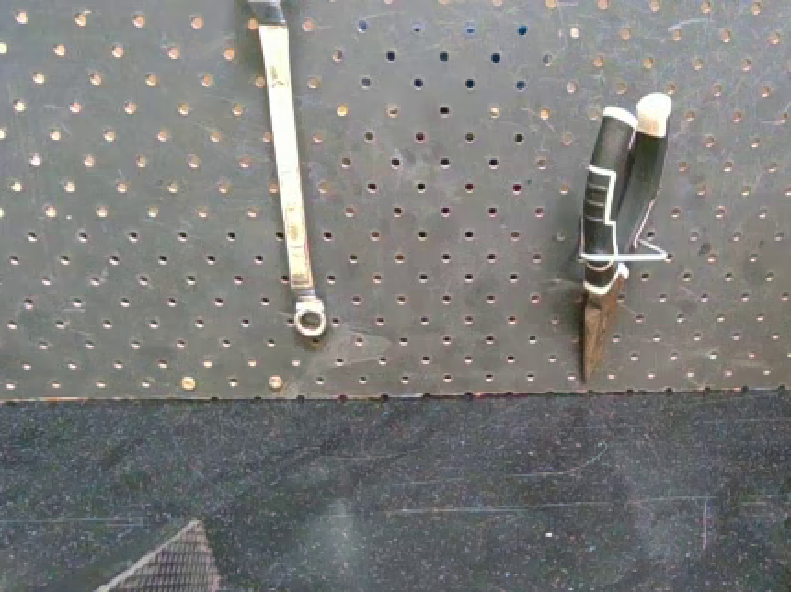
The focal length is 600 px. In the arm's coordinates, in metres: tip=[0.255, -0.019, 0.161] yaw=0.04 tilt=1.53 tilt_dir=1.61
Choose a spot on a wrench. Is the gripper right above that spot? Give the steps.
Wrench: pixel (287, 166)
Going straight down, the gripper lands: below the picture
Gap right in the picture: about -0.120 m
Gap up in the picture: about 0.238 m
Picture right, in the arm's axes = (cos(yaw), sin(yaw)) = (cos(0.04), sin(0.04)) = (0.999, 0.040)
Picture up, in the arm's axes = (-sin(yaw), cos(yaw)) = (-0.040, 0.999)
Move = gap right * picture right + gap up * picture up = -0.120 * (0.999, 0.040) + 0.238 * (-0.040, 0.999) = (-0.129, 0.233) m
Goal = tip + move = (0.255, -0.019) + (-0.129, 0.233) = (0.126, 0.214) m
Distance to move = sqrt((-0.129)^2 + 0.233^2) = 0.266 m
Lined up (within 0.02 m)? 0.266 >= 0.02, so no
